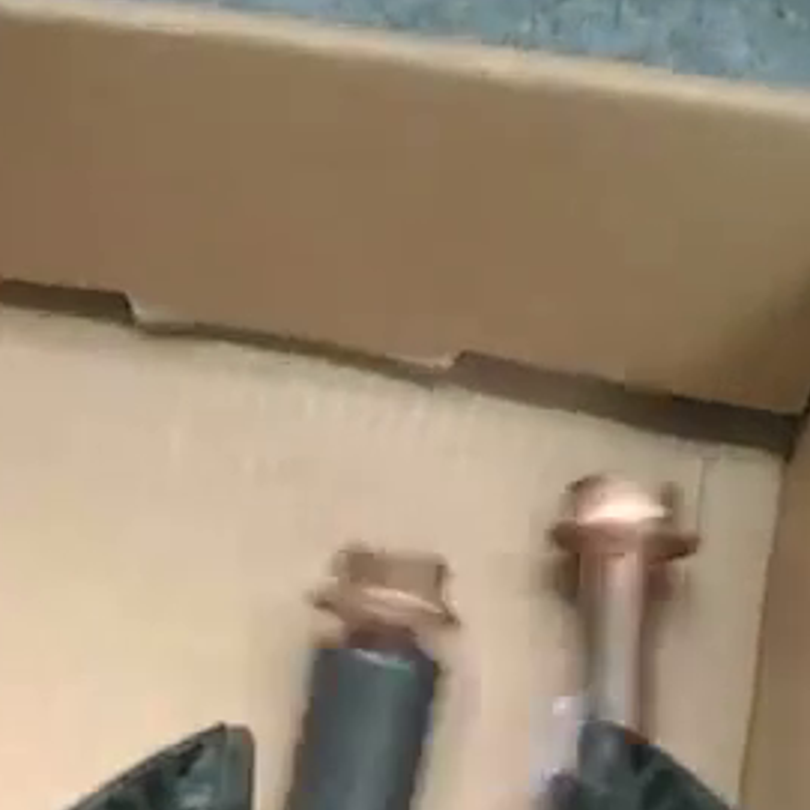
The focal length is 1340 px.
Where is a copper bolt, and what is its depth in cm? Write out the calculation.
Position in the image: (620, 533)
Edge pixels: (586, 681), (637, 484)
Size in pixels = √((637 - 586)² + (681 - 484)²) = 203 px
True size ≈ 2.8 cm
Depth = focal length × true size / size in pixels = 1340 × 2.8 / 203 = 18.5 cm
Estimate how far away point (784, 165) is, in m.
0.15
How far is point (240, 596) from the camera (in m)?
0.20
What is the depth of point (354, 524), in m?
0.20
